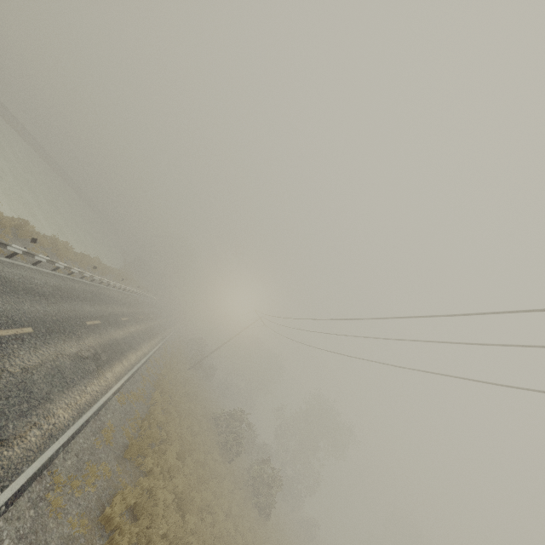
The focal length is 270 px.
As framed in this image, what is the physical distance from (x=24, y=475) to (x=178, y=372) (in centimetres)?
2371

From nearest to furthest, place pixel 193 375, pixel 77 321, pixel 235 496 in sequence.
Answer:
pixel 77 321
pixel 235 496
pixel 193 375

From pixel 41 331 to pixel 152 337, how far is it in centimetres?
1928

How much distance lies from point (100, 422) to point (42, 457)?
3811 millimetres

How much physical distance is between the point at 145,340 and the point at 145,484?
16202 millimetres

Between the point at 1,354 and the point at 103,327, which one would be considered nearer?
the point at 1,354

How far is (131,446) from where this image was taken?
437 inches

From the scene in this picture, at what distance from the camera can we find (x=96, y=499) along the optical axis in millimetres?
7758

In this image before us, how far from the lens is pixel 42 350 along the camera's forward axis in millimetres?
9500

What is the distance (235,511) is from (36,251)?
19484 mm

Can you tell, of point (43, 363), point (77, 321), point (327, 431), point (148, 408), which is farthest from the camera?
point (327, 431)

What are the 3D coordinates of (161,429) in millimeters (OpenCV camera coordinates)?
(-6302, 8910, 15453)

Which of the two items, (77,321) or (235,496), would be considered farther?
(235,496)

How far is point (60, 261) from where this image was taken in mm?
18672

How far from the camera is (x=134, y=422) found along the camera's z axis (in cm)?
1282

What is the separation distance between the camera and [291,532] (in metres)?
27.7

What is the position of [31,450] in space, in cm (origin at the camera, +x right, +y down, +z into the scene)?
(-588, 432, 664)

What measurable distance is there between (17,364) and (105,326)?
960 centimetres

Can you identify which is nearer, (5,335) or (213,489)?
(5,335)

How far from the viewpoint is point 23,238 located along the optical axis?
48.5 feet
